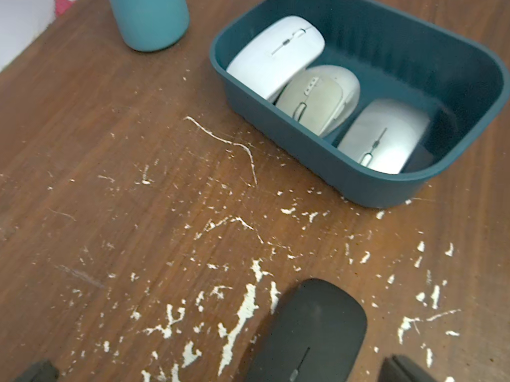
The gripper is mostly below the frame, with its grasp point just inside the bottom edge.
For the fingers to line up with the silver mouse at (x=382, y=134), the hand should shift 153 mm to the right.
Ignoring sideways offset, the silver mouse at (x=382, y=134) is ahead of the fingertips along the tool axis by 224 mm.
